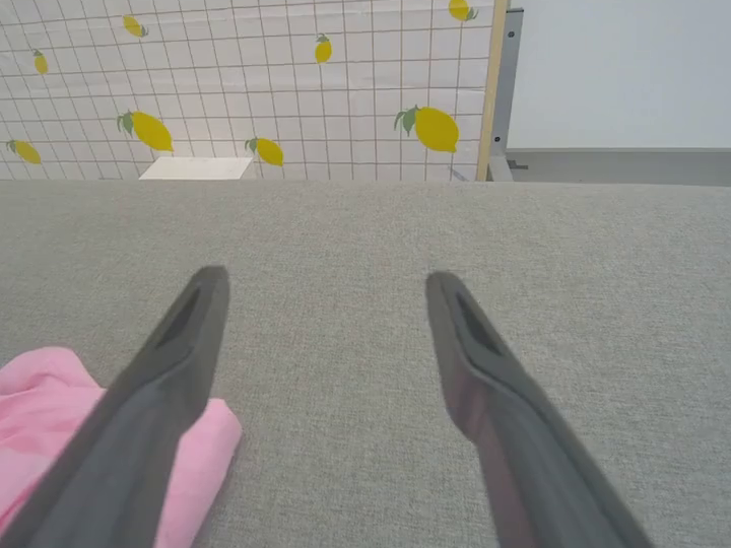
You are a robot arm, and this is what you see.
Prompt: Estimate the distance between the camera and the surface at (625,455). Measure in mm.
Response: 248 millimeters

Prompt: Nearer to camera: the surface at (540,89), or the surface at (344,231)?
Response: the surface at (344,231)

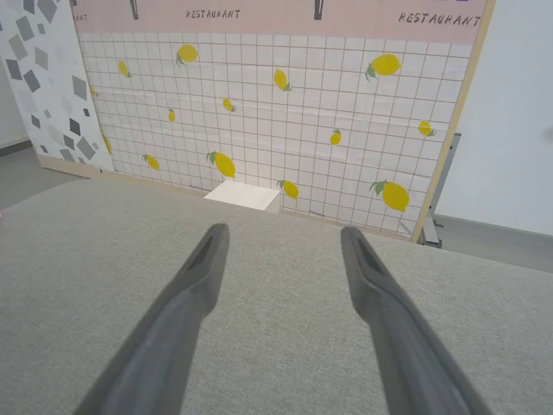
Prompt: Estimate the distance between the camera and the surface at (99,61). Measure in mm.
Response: 942 millimeters

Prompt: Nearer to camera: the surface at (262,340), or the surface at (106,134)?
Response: the surface at (262,340)

